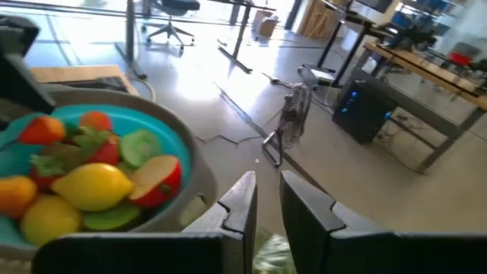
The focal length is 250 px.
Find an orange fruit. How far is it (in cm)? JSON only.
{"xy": [17, 186], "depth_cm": 19.7}
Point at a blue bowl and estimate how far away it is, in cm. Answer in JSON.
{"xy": [131, 120], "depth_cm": 30.1}
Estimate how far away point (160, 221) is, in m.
0.189
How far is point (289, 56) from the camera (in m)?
4.296
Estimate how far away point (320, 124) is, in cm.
272.2
